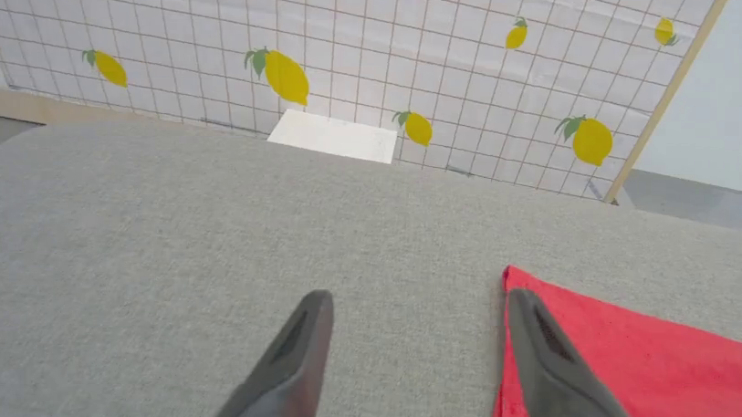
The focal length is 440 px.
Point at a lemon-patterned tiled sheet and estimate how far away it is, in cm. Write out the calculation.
Location: (502, 57)
Opposite edges: (8, 79), (672, 79)
Size in pixels = 672 - 8 = 664 px
Physical size: about 125.4 cm
Distance from the camera = focal length * physical size / size in pixels = 440 * 125.4 / 664 = 83.1 cm
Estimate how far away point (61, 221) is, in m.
0.27
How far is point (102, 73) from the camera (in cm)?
82.1
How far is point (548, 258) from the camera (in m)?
0.31
